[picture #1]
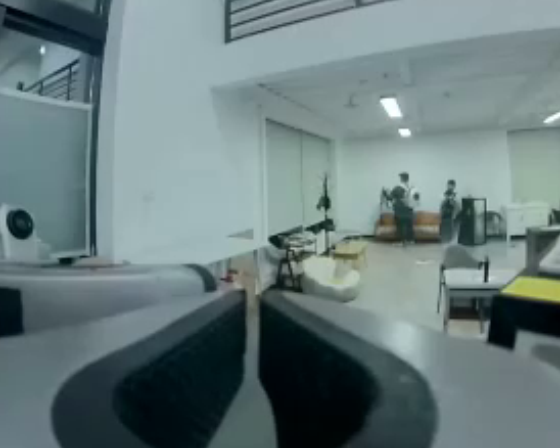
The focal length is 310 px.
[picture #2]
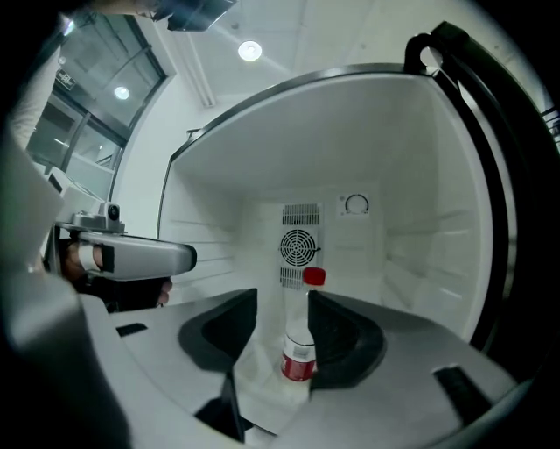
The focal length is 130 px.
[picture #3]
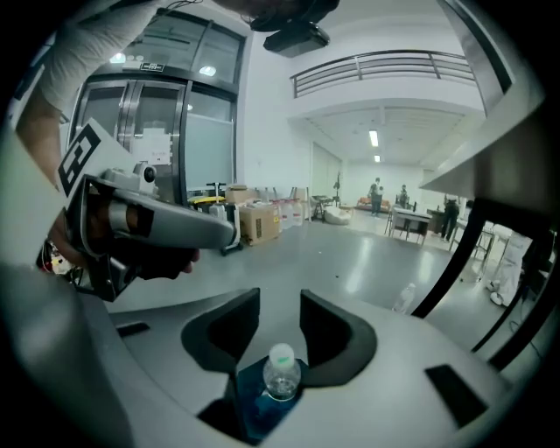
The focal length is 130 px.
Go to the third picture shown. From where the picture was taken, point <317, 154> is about 427 cm away.
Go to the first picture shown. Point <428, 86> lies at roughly 346 cm from the camera.
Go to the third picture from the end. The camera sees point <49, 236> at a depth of 213 cm.
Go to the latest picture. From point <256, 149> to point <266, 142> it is 33 cm.
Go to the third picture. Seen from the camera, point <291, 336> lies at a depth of 54 cm.
